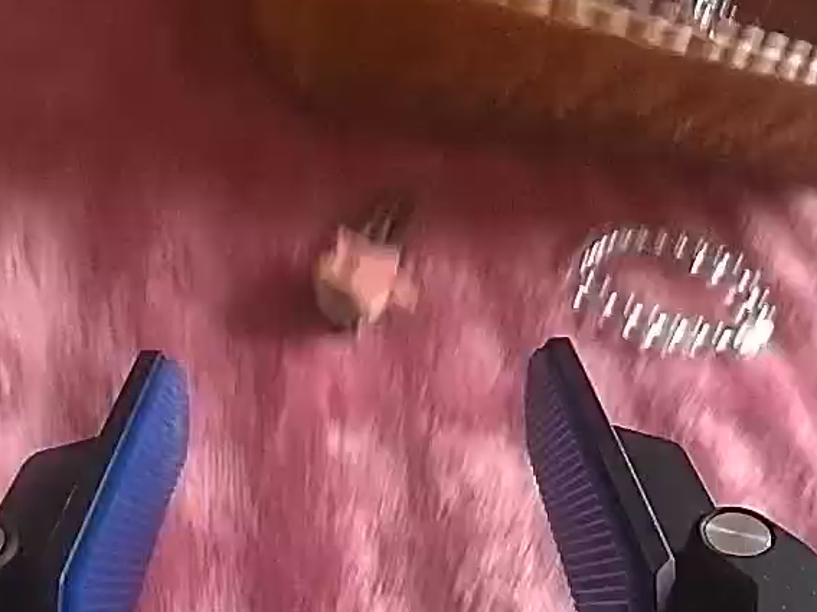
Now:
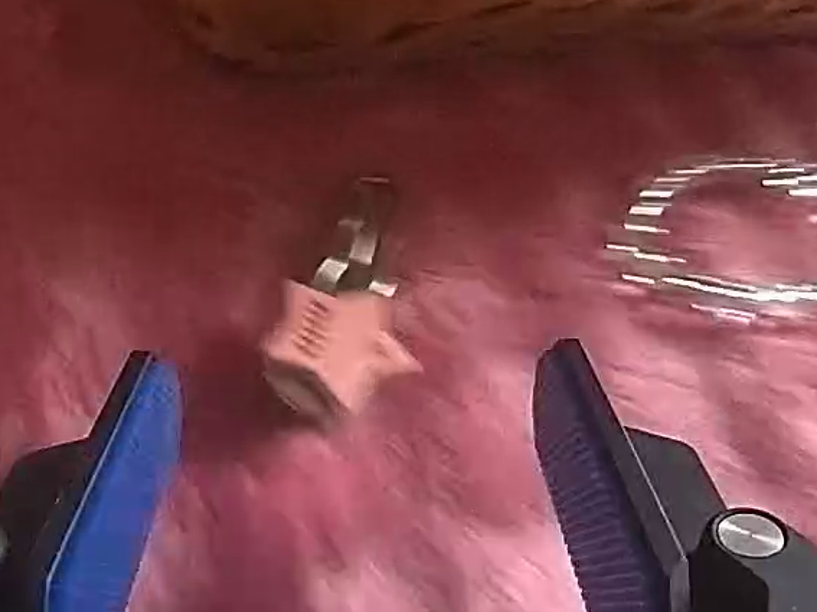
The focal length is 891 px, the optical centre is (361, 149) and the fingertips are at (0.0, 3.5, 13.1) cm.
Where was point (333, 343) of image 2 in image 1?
[362, 280]
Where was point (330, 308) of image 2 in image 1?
[361, 261]
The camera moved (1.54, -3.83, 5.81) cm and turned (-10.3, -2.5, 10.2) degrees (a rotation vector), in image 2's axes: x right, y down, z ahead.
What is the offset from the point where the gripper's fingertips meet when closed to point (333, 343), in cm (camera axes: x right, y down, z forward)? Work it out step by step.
In image 1: (362, 280)
Lens distortion: small
Corrected for the turn = (362, 280) rotated by (10.3, 2.5, -10.2) degrees = (409, 114)
Disparity in y = 114 - 343 = -229 px
Pixels from centre = 114 - 149 = -35 px
Depth = (focal length * move down - pixels from centre * move ahead) / disparity = (891 * (-3.83) - (-35) * 5.81) / (-229) = (-3412.53 - (-203.35)) / (-229) = -3209.18 / (-229) = 14.0 cm
Right of the camera = (x - centre x) * depth / focal length = (333 - 361) * 14.0 / 891 = -0.4 cm
Down from the camera = (y - centre y) * depth / focal length = (343 - 149) * 14.0 / 891 = 3.0 cm
From the fingertips = (right, down, depth) - fingertips = (-0.4, 3.0, 14.0) - (0.0, 3.5, 13.1) = (-0.4, -0.5, 0.9) cm
If I closed now, would that point be between the fingertips? maybe
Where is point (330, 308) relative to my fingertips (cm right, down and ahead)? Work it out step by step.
In image 1: (361, 261)
Lens distortion: small
Corrected for the turn = (361, 261) rotated by (10.3, 2.5, -10.2) degrees = (405, 96)
Disparity in y = 96 - 308 = -212 px
Pixels from centre = 96 - 149 = -53 px
Depth = (focal length * move down - pixels from centre * move ahead) / disparity = (891 * (-3.83) - (-53) * 5.81) / (-212) = (-3412.53 - (-307.93)) / (-212) = -3104.6 / (-212) = 14.6 cm
Right of the camera = (x - centre x) * depth / focal length = (330 - 361) * 14.6 / 891 = -0.5 cm
Down from the camera = (y - centre y) * depth / focal length = (308 - 149) * 14.6 / 891 = 2.6 cm
From the fingertips = (right, down, depth) - fingertips = (-0.5, 2.6, 14.6) - (0.0, 3.5, 13.1) = (-0.5, -0.9, 1.5) cm
If I closed now, would that point be between the fingertips? no
